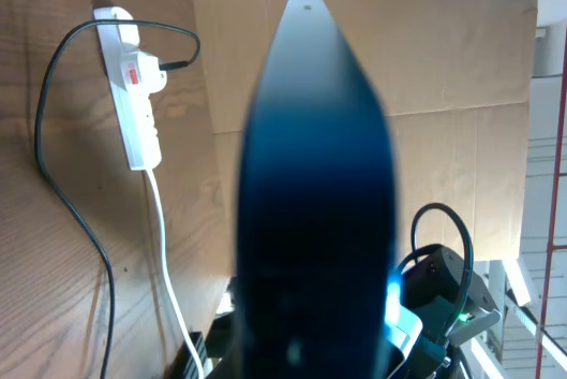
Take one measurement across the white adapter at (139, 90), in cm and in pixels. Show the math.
Actual span ≈ 18.5 cm
Opposite edges: (125, 25), (157, 164)
Span in the image = √((157 − 125)² + (164 − 25)²) = 143 px
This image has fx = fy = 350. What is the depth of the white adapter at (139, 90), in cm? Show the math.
Depth = focal length × actual span / span in the image = 350 × 18.5 / 143 = 45.3 cm
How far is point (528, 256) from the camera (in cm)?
318.8
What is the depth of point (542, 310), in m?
3.309
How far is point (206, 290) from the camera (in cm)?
74.3
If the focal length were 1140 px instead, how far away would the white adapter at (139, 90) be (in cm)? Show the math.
Depth = focal length × actual span / span in the image = 1140 × 18.5 / 143 = 147.5 cm
